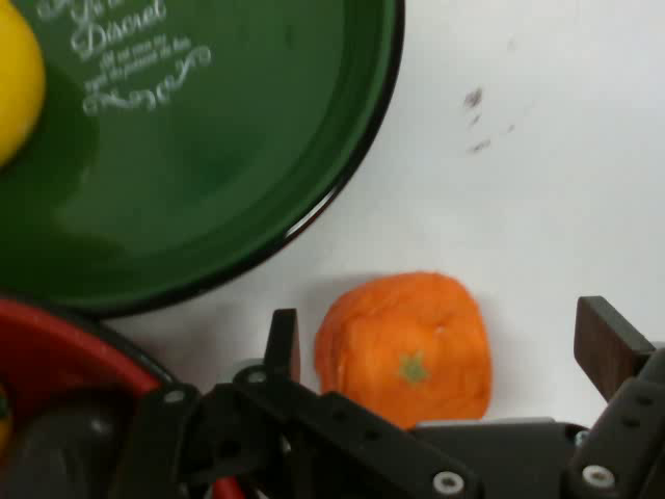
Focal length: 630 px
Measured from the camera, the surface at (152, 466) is 11 centimeters away.
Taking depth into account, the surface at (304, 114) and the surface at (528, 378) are 12 centimeters apart.
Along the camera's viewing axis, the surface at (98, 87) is 23 centimeters out.
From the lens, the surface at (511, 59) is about 24 centimeters away.
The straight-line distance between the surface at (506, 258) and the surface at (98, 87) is 16 centimeters.
